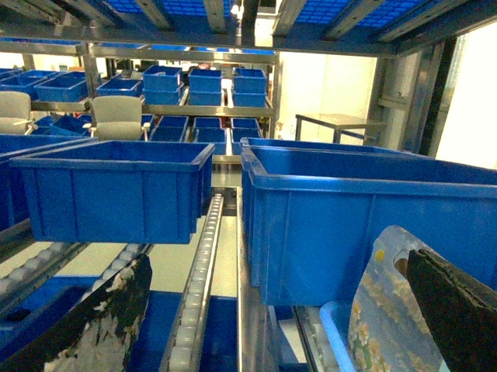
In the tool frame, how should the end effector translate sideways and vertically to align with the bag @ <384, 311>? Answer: right: 4.3 in and down: 6.6 in
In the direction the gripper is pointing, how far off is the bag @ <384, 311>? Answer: approximately 4.4 in
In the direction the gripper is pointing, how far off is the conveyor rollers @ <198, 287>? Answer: approximately 10.7 in
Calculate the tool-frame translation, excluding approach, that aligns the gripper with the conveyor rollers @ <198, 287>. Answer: left: 3.9 in and down: 12.2 in
